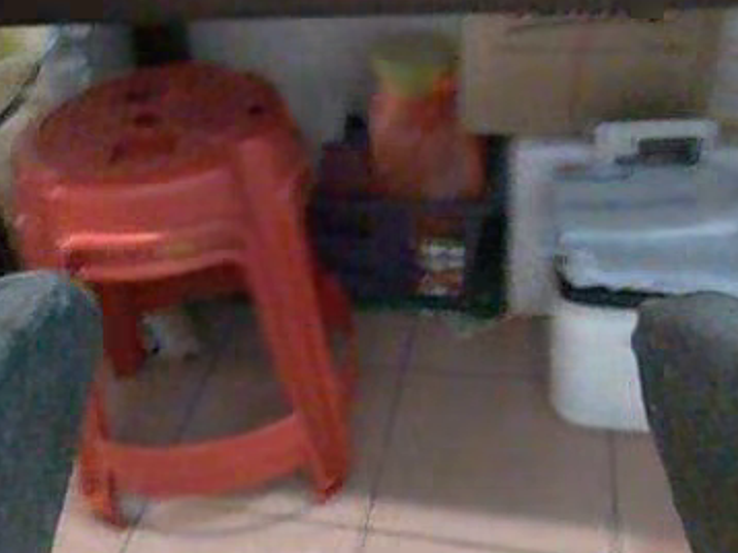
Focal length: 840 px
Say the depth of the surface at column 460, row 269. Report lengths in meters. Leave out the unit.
1.248
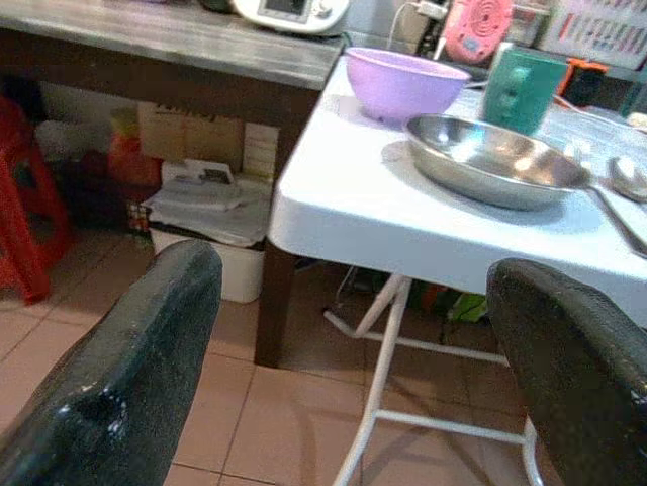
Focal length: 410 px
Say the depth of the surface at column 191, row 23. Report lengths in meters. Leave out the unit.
0.856
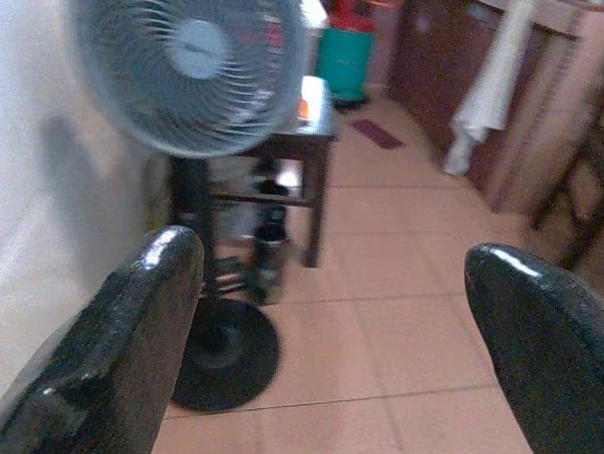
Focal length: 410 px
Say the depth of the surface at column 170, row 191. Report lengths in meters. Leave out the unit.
0.957
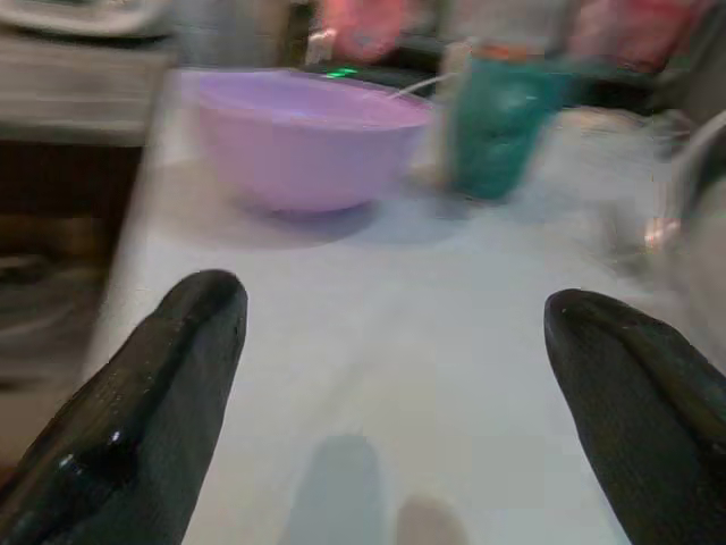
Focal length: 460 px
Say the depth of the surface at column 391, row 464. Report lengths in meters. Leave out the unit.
0.140
